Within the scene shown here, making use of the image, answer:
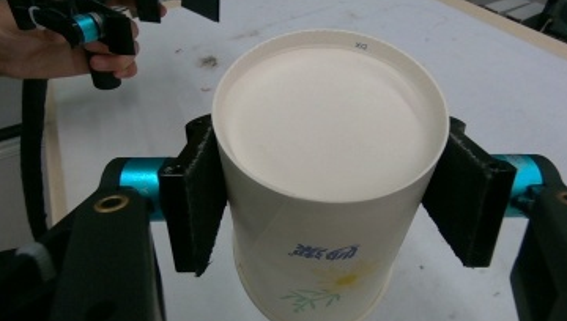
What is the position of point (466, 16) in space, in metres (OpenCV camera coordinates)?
(0.245, -0.193, 0.444)

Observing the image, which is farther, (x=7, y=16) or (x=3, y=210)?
(x=3, y=210)

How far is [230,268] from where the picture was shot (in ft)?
0.750

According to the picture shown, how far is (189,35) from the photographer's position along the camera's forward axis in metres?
0.452

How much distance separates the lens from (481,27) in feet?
1.385

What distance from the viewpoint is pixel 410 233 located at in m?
0.236

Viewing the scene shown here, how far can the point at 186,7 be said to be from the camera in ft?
0.888

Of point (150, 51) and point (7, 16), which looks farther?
point (150, 51)

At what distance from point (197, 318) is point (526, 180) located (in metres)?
0.193

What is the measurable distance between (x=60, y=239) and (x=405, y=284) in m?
0.197

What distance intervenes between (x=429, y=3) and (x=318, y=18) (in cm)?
16.3

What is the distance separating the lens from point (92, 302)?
0.048 metres

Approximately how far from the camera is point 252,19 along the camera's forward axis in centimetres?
47.2

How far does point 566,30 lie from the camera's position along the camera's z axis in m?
1.251

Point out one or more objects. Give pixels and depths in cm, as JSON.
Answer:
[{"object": "cup", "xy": [331, 148], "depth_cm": 8.2}]

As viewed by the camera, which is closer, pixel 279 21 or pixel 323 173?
pixel 323 173

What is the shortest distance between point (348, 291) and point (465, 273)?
15.2 centimetres

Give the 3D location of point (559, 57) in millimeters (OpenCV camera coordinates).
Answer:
(310, -116, 369)
